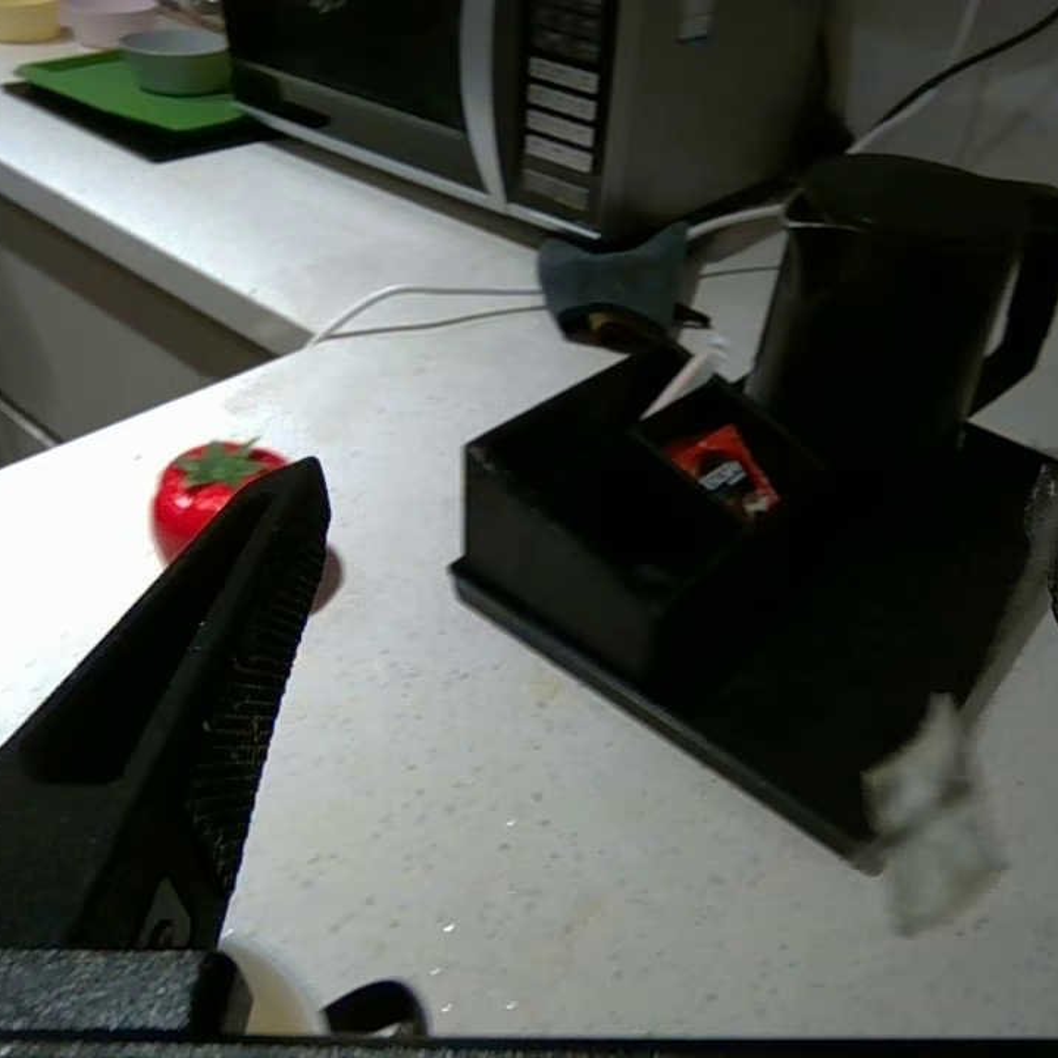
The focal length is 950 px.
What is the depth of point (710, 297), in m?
0.771
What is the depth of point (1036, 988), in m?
0.357
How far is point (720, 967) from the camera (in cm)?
35.1
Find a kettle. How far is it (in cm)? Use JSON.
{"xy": [917, 232], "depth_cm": 44.0}
